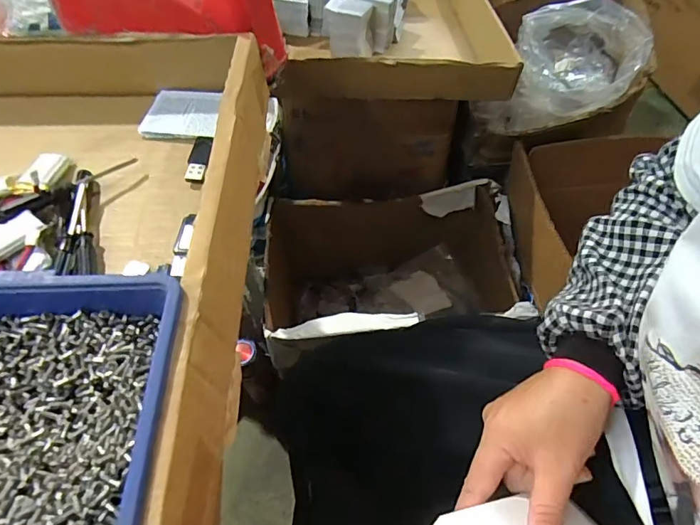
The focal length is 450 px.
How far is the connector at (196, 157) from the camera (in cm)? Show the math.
Edges: (204, 137), (192, 182)
Physical size ≈ 3.5 cm
Size in the image = √((204 − 192)² + (182 − 137)²) = 47 px
Distance from the camera = focal length × physical size ÷ size in the image = 450 × 3.5 ÷ 47 = 33.5 cm
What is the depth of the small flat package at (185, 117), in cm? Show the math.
Edges: (140, 121), (216, 125)
Physical size ≈ 6.1 cm
Size in the image = √((216 − 140)² + (125 − 121)²) = 76 px
Distance from the camera = focal length × physical size ÷ size in the image = 450 × 6.1 ÷ 76 = 36.1 cm
